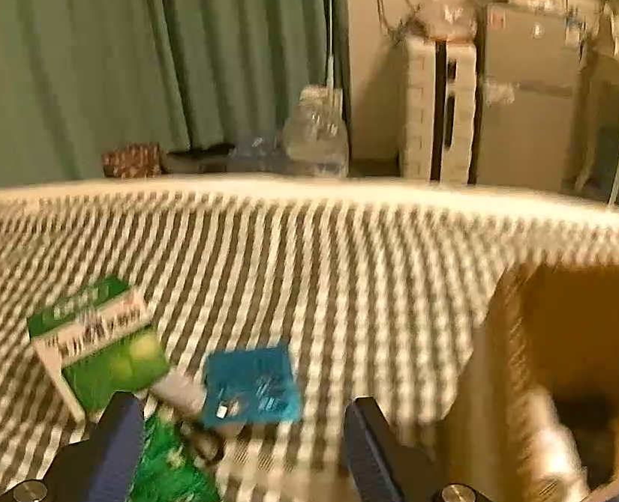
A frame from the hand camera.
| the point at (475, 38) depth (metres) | 1.5 |
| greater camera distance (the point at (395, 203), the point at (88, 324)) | point at (395, 203) |
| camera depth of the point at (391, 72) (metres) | 2.0 |
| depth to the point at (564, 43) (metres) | 1.4 |
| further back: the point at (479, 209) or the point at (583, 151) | point at (583, 151) |
